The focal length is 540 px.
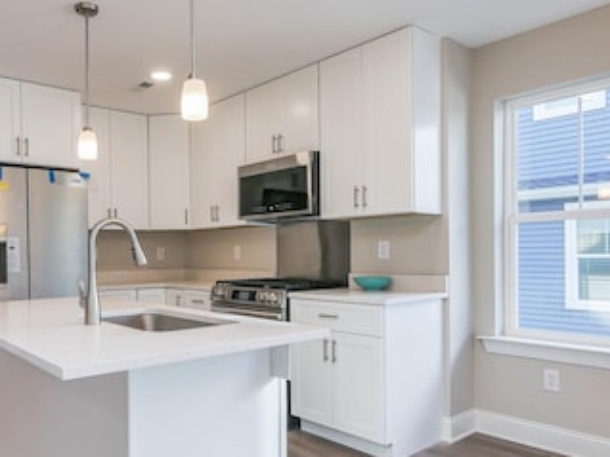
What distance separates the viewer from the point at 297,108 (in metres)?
3.90

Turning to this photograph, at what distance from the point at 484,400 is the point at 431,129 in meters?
1.74

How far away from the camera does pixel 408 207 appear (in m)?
3.30

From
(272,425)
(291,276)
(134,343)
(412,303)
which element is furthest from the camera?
(291,276)

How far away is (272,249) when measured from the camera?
178 inches

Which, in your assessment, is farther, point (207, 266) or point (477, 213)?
point (207, 266)

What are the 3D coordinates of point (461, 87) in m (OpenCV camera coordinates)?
(0.94, -0.87, 3.68)

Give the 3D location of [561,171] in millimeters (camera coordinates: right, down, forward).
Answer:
(1459, -319, 3506)

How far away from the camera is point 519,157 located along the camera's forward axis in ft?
12.0

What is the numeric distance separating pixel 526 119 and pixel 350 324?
170 cm

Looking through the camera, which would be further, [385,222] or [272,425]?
[385,222]

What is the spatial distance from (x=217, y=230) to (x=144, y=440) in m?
3.65

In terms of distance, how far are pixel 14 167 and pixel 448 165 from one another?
2.92 meters

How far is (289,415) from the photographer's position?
353 cm

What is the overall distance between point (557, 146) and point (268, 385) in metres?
2.51

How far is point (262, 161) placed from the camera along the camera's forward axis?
4.10 metres

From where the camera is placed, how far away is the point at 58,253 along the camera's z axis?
3.80m

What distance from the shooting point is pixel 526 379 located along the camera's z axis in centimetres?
344

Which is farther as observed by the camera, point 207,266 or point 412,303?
point 207,266

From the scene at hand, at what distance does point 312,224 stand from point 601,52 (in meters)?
1.95

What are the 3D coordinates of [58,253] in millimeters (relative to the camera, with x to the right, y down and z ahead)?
(-1856, 184, 3801)

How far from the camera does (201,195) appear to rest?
4678 mm

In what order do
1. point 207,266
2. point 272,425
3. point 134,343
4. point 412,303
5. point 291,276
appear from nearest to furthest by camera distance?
point 134,343, point 272,425, point 412,303, point 291,276, point 207,266
